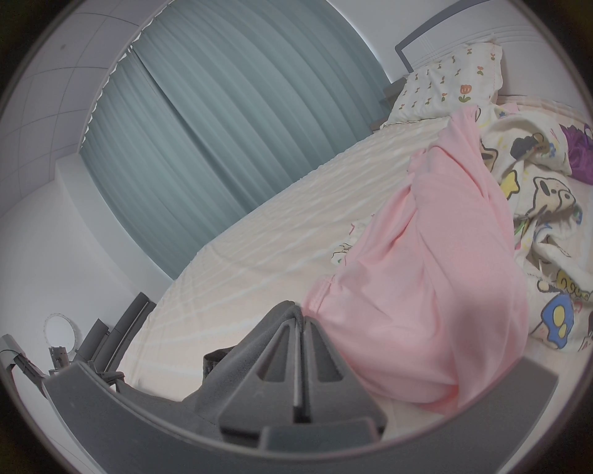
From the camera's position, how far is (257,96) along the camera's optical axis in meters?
0.949

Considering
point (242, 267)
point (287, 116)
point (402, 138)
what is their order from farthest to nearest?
1. point (287, 116)
2. point (402, 138)
3. point (242, 267)

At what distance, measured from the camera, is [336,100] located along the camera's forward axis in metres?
0.969

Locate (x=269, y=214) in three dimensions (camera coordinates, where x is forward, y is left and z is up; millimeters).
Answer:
(671, 113, 96)

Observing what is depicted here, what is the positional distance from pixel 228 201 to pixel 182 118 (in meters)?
0.872

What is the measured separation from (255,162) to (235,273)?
1.099 metres

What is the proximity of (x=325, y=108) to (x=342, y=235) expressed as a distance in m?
1.239

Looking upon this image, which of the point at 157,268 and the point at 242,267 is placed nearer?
the point at 242,267

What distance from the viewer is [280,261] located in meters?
0.301

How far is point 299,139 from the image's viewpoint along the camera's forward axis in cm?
112.3

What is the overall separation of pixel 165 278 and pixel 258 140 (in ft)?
7.183

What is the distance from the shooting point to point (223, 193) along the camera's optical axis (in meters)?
1.345

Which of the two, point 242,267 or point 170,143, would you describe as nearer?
point 242,267

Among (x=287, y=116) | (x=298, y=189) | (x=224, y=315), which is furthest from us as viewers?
(x=287, y=116)

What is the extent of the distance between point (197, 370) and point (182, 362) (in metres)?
0.070

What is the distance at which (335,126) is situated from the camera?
107.0 centimetres

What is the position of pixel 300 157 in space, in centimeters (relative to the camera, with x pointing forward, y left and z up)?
(118.9, -3.9, 63.1)

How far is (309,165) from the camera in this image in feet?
4.000

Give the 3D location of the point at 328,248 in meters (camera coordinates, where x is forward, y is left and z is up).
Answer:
(0.242, -0.050, -0.018)

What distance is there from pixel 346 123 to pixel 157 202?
1997mm

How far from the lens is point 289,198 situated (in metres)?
0.695

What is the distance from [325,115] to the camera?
3.374 ft
